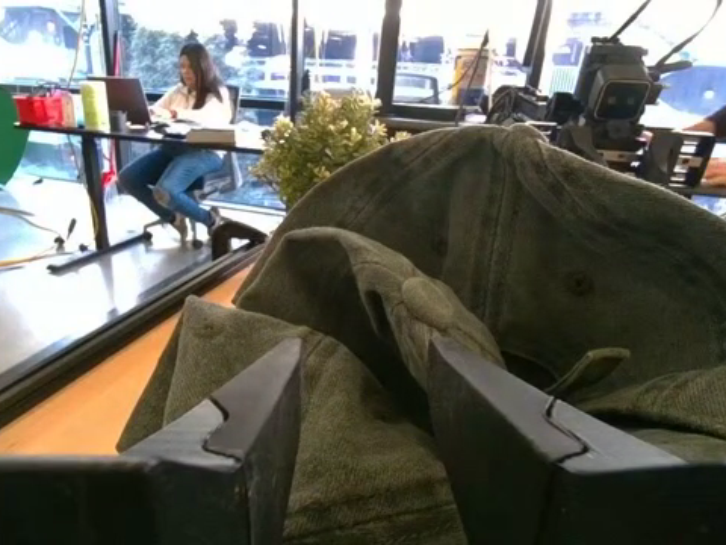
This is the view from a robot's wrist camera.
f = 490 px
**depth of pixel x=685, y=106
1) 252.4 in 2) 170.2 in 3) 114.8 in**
3)

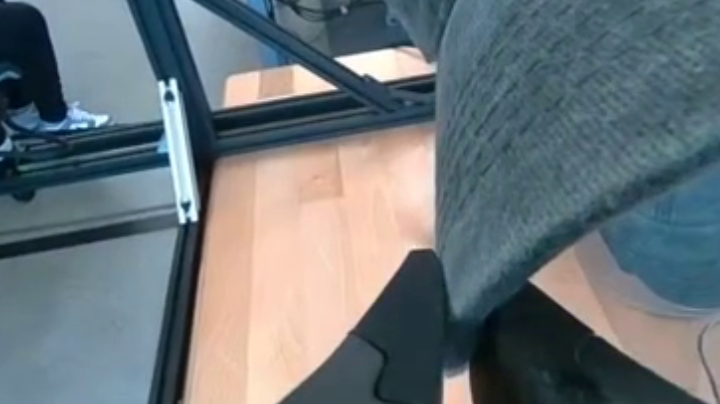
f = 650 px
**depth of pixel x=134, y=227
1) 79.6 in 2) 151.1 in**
1)

